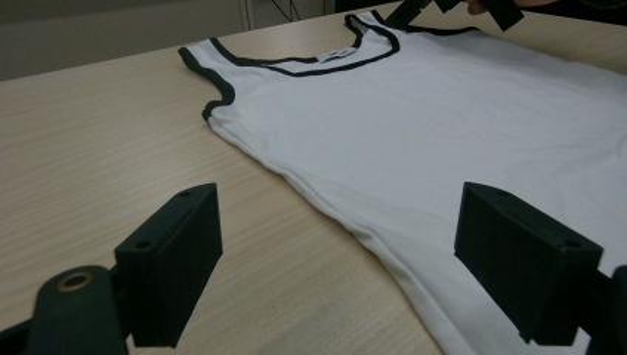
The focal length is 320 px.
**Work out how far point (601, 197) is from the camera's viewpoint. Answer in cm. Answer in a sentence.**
From the viewpoint of this photo, point (601, 197) is 17.6 cm away.

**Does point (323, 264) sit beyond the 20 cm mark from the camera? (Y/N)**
N

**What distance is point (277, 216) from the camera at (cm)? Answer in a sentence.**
From the lens, point (277, 216) is about 17.6 cm away.

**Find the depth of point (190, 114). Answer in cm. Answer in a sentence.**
Point (190, 114) is at a depth of 27.5 cm.

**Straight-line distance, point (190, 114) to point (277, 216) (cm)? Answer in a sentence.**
The distance from point (190, 114) to point (277, 216) is 15.1 cm.

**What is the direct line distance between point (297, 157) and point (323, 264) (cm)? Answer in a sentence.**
The segment joining point (297, 157) and point (323, 264) has a length of 8.5 cm.

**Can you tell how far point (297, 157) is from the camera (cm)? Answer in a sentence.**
The distance between the lens and point (297, 157) is 21.5 cm.

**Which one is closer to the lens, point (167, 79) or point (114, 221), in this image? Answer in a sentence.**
Of point (167, 79) and point (114, 221), the one in front from the camera's view is point (114, 221).

